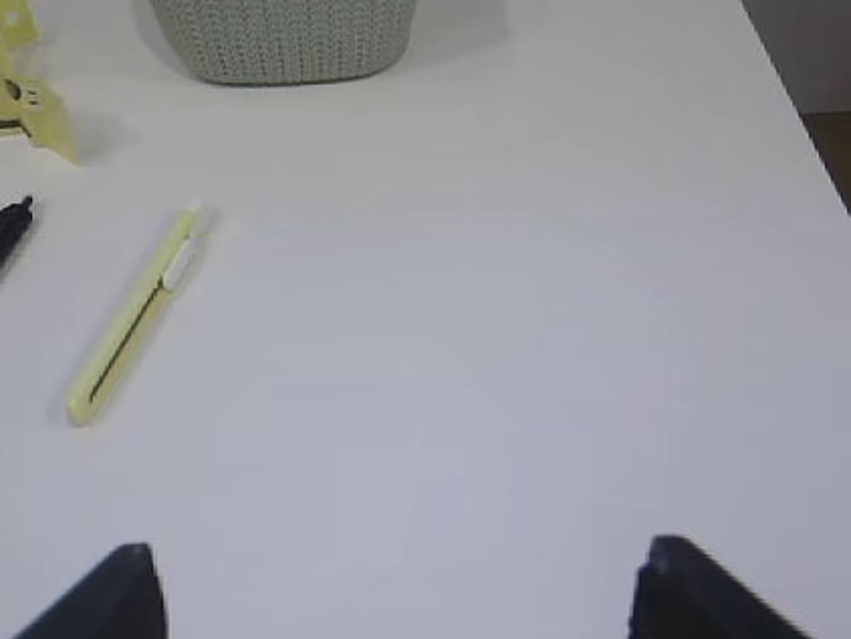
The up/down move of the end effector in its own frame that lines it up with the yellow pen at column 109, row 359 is 3.6 in down.
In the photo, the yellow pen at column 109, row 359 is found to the left of the gripper.
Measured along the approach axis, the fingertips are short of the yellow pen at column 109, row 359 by 10.6 in.
